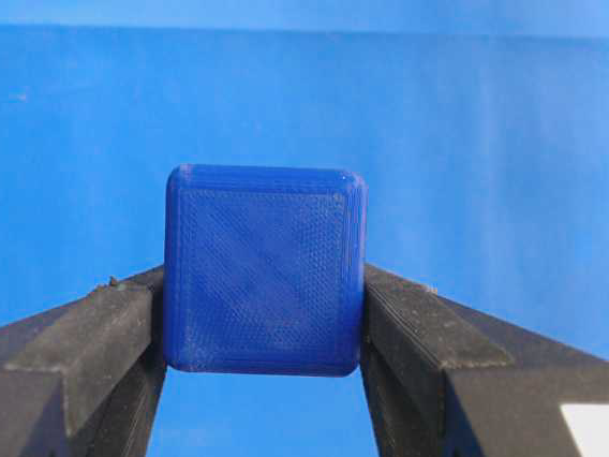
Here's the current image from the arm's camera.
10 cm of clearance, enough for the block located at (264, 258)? yep
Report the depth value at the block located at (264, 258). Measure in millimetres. Estimated at 131 mm.
